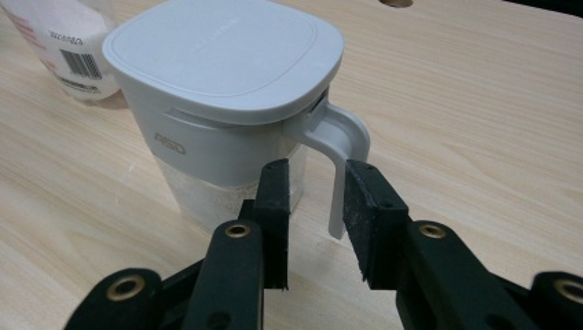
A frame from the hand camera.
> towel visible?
no
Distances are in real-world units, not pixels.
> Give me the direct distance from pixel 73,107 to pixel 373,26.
33.3 centimetres
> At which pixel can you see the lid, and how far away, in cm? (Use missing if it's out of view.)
223,55, 11.7 centimetres
